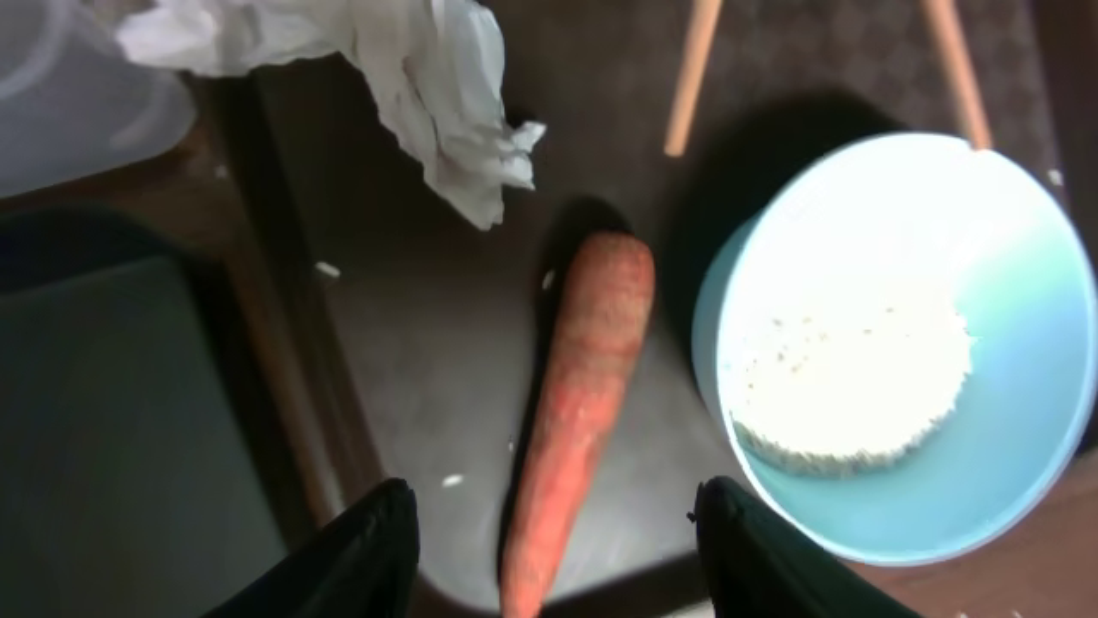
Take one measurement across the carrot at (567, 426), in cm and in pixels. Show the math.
Physical size ≈ 2.2 cm
Edges: (536, 419), (607, 435)
Size in pixels = sqrt((607 - 536)^2 + (435 - 419)^2) = 73 px
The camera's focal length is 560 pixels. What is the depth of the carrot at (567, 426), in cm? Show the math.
Depth = focal length * physical size / size in pixels = 560 * 2.2 / 73 = 16.9 cm
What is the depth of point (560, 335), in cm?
16.6
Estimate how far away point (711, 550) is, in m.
0.081
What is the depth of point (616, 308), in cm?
15.8
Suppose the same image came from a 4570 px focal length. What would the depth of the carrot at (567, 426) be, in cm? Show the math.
Depth = focal length * physical size / size in pixels = 4570 * 2.2 / 73 = 137.7 cm
